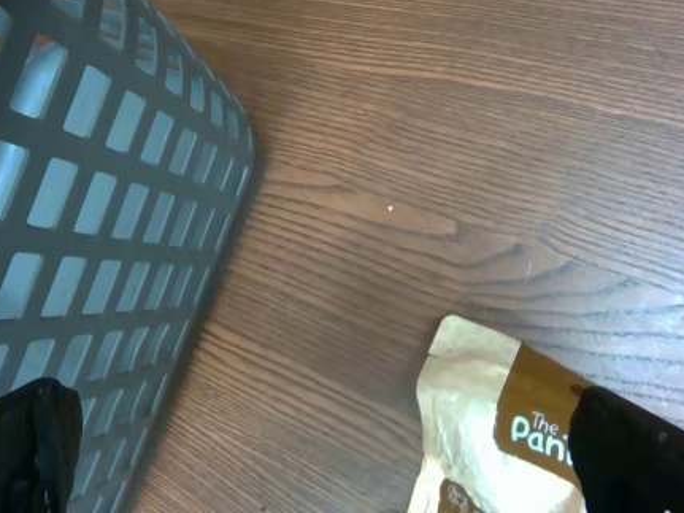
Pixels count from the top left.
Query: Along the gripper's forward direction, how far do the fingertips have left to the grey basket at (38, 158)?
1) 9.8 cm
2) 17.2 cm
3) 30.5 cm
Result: 1
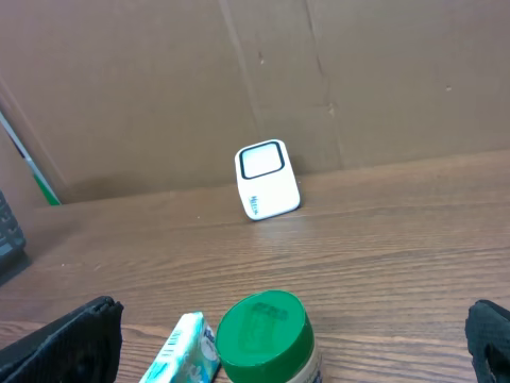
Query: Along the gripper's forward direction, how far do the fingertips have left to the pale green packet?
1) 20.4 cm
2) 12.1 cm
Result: 2
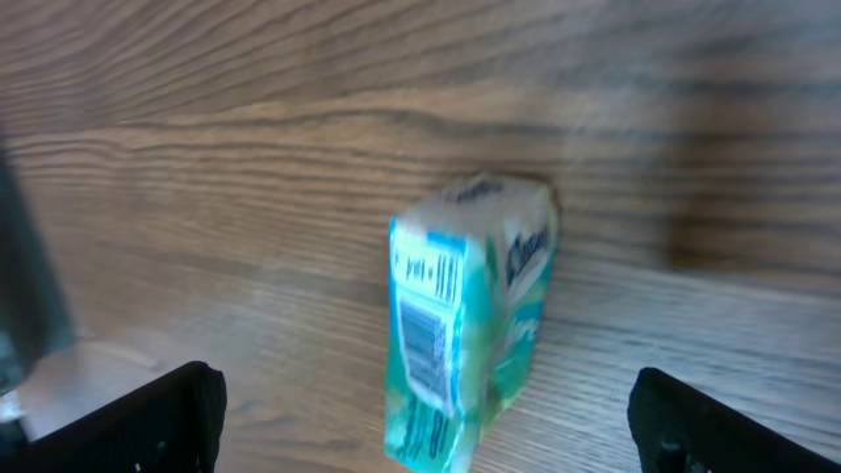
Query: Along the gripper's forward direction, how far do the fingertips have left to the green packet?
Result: 1.0 cm
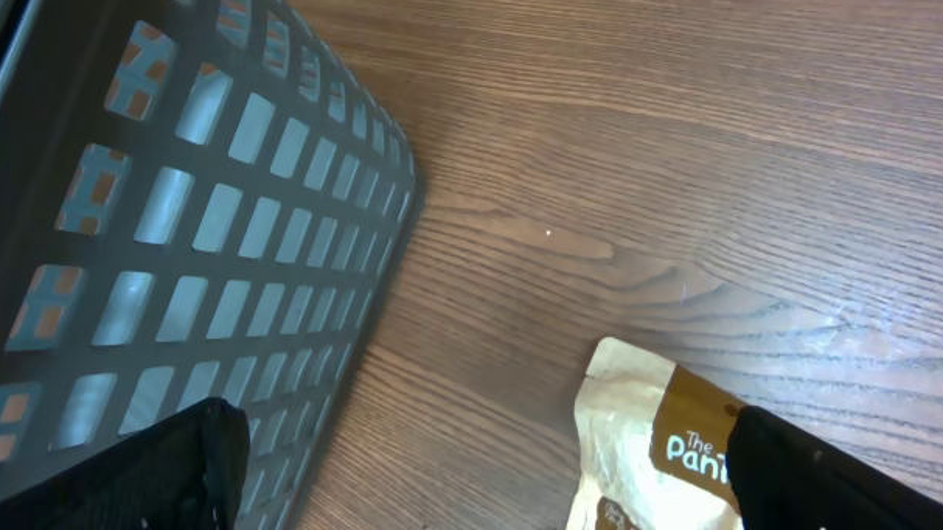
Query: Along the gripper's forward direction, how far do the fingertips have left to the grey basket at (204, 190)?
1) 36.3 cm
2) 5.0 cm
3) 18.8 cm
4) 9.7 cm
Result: 4
